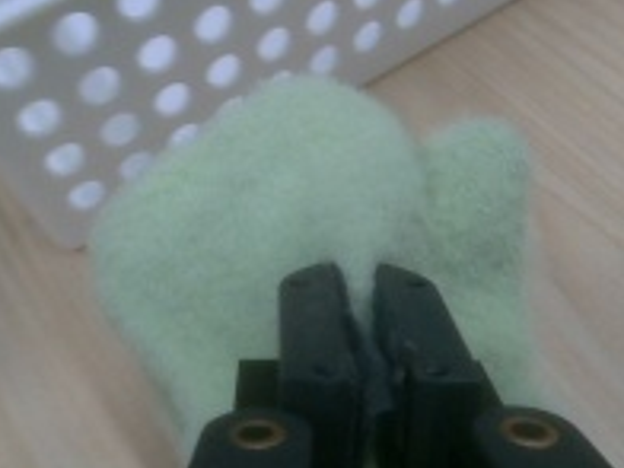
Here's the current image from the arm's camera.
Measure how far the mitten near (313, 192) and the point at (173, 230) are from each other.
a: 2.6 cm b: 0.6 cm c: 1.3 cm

a

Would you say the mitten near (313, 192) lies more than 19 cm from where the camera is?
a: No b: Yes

a

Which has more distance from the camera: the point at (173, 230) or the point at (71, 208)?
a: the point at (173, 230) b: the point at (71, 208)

b

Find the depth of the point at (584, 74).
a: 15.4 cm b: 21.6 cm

b

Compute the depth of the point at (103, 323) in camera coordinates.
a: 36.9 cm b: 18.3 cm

b

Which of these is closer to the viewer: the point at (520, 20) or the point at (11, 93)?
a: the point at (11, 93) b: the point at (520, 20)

a

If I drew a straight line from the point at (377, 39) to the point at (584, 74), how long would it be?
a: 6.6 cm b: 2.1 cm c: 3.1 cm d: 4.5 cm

a

